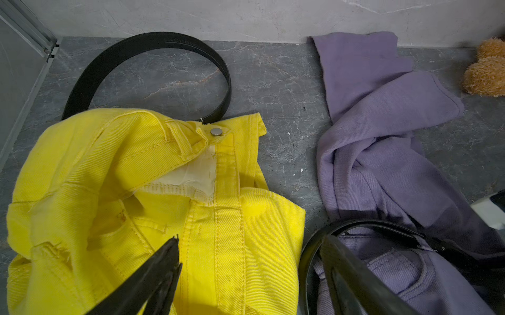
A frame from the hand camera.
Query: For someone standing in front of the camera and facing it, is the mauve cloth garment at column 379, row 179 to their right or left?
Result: Left
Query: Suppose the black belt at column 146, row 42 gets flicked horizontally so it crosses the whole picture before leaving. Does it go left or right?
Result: Right
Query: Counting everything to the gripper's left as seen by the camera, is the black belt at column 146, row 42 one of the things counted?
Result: Yes
